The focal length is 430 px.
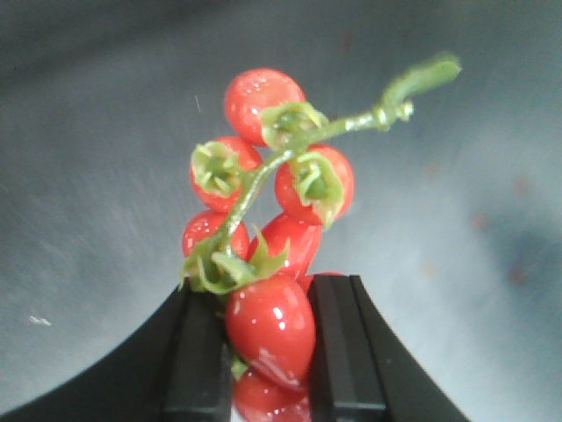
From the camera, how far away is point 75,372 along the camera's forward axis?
1.153ft

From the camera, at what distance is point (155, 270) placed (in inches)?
15.08

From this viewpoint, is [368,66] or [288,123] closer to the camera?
[288,123]

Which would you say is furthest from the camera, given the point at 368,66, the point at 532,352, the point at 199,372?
the point at 368,66

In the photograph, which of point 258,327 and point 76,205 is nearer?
point 258,327

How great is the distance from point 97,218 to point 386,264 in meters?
0.266

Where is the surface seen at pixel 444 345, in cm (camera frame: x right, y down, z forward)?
(14.5, 12.8, 36.2)

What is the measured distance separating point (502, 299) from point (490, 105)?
0.198 meters

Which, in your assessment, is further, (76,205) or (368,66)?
(368,66)

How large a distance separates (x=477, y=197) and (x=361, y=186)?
0.108m

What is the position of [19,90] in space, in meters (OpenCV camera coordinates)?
(-0.260, -0.105, 0.452)

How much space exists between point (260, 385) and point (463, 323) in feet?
1.080

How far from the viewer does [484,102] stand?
45.0 centimetres

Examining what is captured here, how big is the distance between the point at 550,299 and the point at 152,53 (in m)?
0.453

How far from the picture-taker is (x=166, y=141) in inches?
17.03

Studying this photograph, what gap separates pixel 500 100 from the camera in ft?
1.478

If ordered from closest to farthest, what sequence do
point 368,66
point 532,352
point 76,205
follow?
1. point 532,352
2. point 76,205
3. point 368,66

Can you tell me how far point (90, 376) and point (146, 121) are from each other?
0.396 meters

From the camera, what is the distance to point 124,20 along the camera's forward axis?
48.8 cm

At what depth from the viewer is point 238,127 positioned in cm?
11.3

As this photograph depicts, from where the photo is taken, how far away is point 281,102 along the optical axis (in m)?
0.108

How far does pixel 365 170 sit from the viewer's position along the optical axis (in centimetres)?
42.2

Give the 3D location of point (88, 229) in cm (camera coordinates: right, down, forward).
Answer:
(-16.6, 3.4, 39.6)
